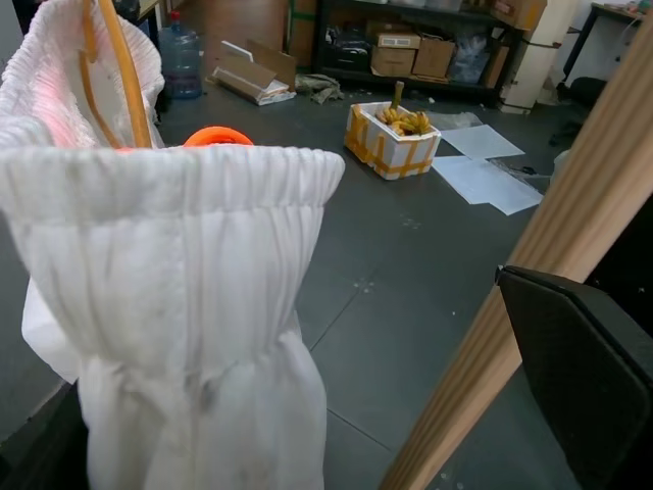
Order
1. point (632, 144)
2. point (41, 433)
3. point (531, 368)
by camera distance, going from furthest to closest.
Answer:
point (632, 144), point (531, 368), point (41, 433)

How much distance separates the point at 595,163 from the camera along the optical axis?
0.642 ft

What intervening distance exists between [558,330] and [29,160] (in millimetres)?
97

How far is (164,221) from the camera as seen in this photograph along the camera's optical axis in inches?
2.58

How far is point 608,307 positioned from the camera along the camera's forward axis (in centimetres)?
7.3

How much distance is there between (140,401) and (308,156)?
0.052 m

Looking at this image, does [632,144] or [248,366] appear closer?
[248,366]

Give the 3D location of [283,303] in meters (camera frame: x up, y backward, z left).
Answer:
(-0.011, -0.079, 0.007)

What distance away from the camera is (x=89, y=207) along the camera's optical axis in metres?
0.063

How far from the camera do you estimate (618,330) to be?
0.068 metres

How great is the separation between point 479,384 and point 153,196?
31.9 cm

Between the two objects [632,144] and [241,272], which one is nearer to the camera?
[241,272]

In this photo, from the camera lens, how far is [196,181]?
65 mm

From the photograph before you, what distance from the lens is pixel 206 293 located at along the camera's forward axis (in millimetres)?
70

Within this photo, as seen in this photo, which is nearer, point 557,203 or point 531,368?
point 531,368

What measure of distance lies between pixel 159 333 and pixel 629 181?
210 mm

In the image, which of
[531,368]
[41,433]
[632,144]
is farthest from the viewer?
[632,144]

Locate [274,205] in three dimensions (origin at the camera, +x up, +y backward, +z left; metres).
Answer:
(0.007, -0.072, 0.008)

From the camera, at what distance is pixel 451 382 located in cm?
35.4

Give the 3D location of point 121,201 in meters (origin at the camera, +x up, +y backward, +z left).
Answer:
(0.007, -0.064, 0.031)

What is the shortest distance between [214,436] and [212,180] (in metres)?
0.045

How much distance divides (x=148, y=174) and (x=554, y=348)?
0.269ft

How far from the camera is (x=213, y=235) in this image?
0.068m
